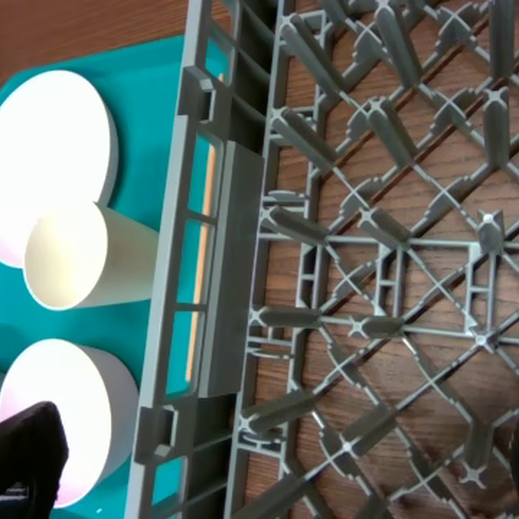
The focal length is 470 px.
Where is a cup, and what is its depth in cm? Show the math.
Pixel: (90, 254)
Opposite edges: (90, 202), (90, 306)
Size in pixels = 306 - 202 = 104 px
Real size: about 6.7 cm
Depth = focal length * real size / size in pixels = 470 * 6.7 / 104 = 30.3 cm
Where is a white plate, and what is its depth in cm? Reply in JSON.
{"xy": [48, 150], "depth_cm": 45.1}
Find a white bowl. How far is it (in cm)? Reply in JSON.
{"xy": [64, 374], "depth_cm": 35.0}
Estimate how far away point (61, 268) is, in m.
0.307
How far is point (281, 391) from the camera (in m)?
0.315
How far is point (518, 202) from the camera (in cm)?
26.6
